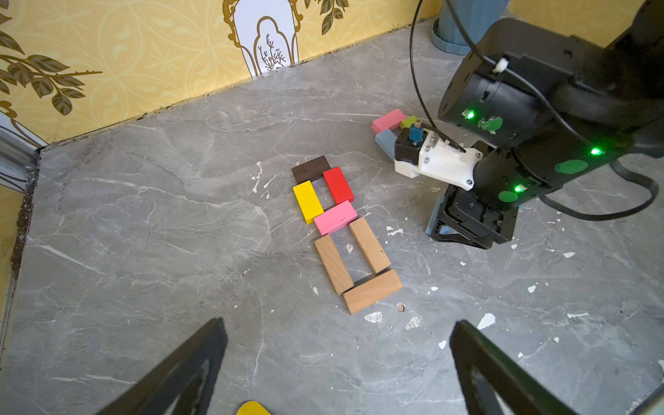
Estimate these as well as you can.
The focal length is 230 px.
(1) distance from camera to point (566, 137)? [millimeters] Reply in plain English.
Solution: The z-distance from the camera to point (566, 137) is 159 mm.
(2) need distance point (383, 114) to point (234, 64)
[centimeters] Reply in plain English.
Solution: The estimated distance from point (234, 64) to point (383, 114) is 34.6 cm.
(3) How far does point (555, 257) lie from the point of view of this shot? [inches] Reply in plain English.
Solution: From the lens, point (555, 257) is about 12.4 in away.
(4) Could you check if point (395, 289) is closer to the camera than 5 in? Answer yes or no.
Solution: No.
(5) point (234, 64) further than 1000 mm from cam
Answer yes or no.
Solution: No.
